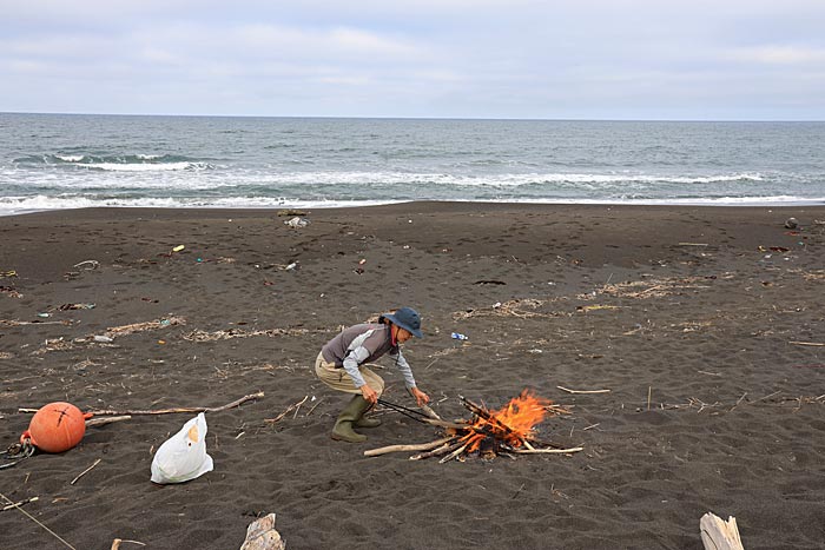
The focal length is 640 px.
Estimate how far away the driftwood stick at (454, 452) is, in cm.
494.5
